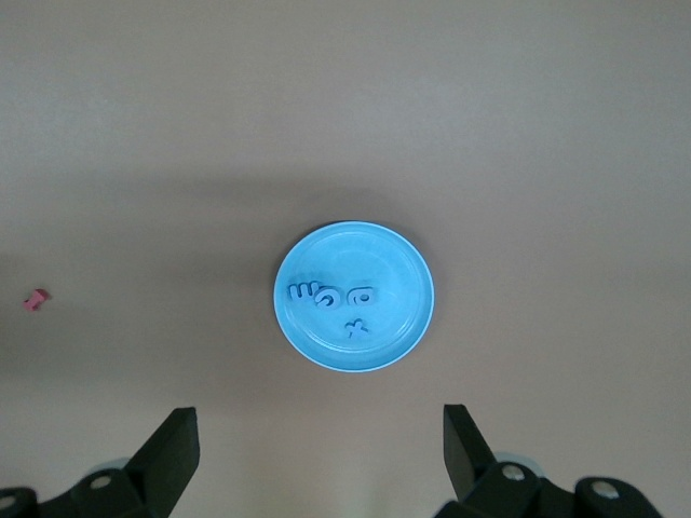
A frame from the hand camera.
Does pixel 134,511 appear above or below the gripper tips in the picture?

below

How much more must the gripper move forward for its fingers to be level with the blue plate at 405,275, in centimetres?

36.5

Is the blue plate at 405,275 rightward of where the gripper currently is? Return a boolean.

true

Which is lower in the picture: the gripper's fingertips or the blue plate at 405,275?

the gripper's fingertips

